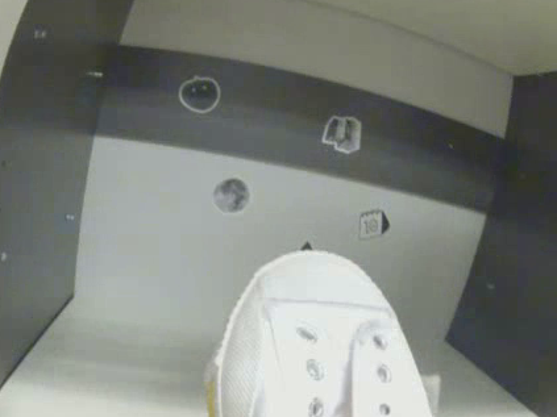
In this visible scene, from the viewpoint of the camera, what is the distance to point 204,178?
432mm

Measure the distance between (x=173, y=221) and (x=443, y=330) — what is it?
39.6 centimetres

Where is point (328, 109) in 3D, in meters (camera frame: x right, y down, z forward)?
(0.054, -0.124, 0.449)

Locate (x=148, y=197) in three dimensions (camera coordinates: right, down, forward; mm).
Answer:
(-134, -15, 422)

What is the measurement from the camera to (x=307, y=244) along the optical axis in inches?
18.45

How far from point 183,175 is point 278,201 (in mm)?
106

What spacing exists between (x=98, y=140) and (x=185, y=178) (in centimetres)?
10.2

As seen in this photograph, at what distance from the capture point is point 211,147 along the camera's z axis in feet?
1.407

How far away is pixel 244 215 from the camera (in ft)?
1.470

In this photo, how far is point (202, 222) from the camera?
439 millimetres

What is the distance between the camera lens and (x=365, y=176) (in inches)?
18.50

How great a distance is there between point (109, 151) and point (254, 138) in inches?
5.92

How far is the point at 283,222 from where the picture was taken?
459mm

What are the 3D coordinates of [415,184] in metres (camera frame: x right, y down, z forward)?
(0.163, -0.036, 0.485)

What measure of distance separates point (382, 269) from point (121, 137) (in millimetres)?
342

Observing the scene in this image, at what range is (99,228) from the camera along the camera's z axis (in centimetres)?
41.5

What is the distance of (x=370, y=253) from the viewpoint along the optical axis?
0.488 meters
